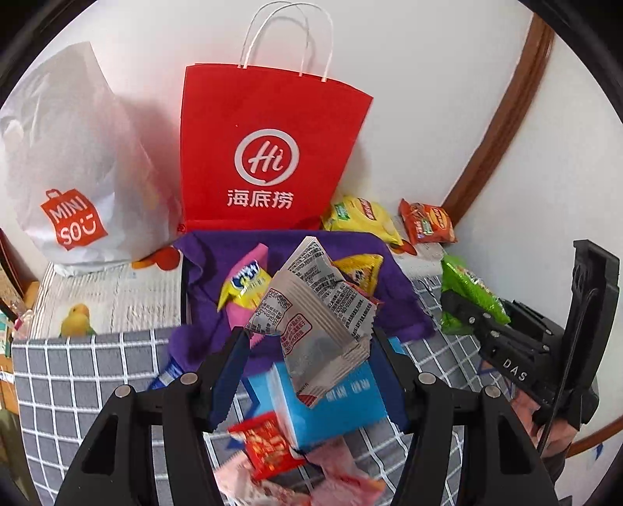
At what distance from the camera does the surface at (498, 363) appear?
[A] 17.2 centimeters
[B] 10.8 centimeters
[B] 10.8 centimeters
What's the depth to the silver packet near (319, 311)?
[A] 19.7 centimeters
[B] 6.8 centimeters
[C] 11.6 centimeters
[C] 11.6 centimeters
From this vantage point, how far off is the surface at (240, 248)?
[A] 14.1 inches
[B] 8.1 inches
[A] 14.1 inches
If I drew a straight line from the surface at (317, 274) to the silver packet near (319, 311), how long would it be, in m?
0.019 meters
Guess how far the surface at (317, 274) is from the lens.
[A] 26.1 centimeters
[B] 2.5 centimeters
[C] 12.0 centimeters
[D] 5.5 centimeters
[C] 12.0 centimeters
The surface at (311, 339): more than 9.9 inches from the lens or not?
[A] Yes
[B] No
[B] No
